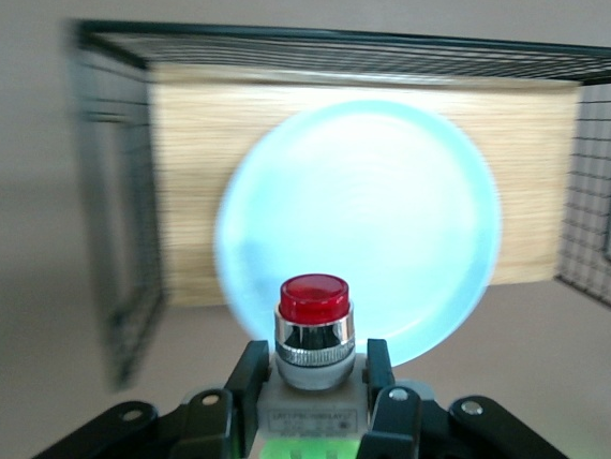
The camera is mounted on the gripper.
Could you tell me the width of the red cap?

about 0.9 inches

